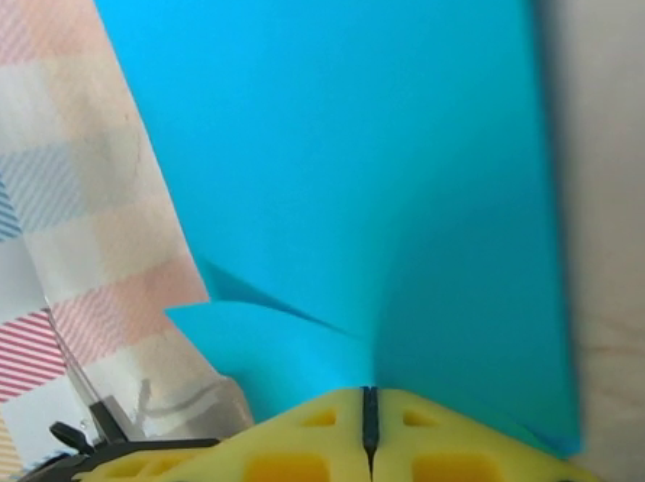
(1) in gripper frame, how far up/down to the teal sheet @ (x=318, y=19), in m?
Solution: Up: 0.062 m.
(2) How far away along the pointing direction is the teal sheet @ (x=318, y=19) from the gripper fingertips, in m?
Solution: 0.009 m.
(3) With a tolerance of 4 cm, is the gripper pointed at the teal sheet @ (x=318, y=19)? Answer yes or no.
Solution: No.
